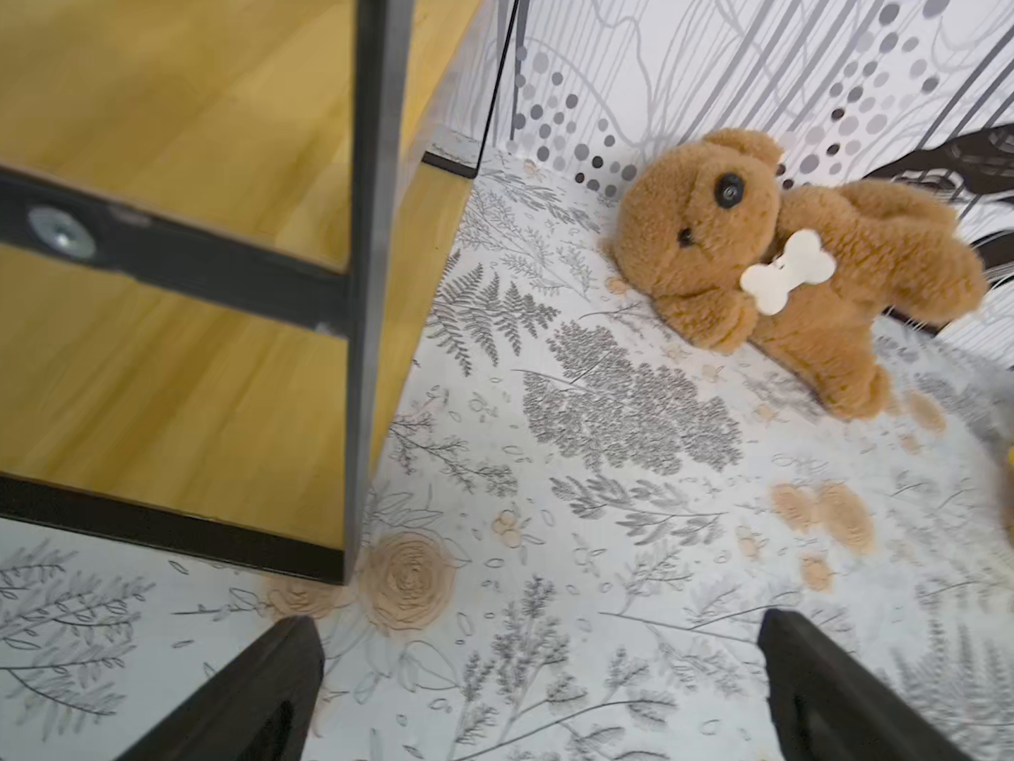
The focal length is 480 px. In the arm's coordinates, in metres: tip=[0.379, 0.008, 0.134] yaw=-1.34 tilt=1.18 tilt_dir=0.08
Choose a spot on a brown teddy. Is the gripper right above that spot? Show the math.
Brown teddy: at (785, 259)
Spot straight below the gripper: (426, 705)
Gap right in the image ~ 0.197 m
Gap up in the image ~ 0.231 m
Image right, in the arm's axes = (cos(yaw), sin(yaw)) = (cos(-1.34), sin(-1.34)) = (0.229, -0.973)
Image up, in the arm's axes = (-sin(yaw), cos(yaw)) = (0.973, 0.229)
Move = gap right * image right + gap up * image up = 0.197 * (0.229, -0.973) + 0.231 * (0.973, 0.229) = (0.270, -0.139) m
Goal = tip + move = (0.379, 0.008) + (0.270, -0.139) = (0.649, -0.131) m
Distance to move = sqrt(0.270**2 + (-0.139)**2) = 0.304 m
Lined up (within 0.02 m)? 0.304 >= 0.02, so no
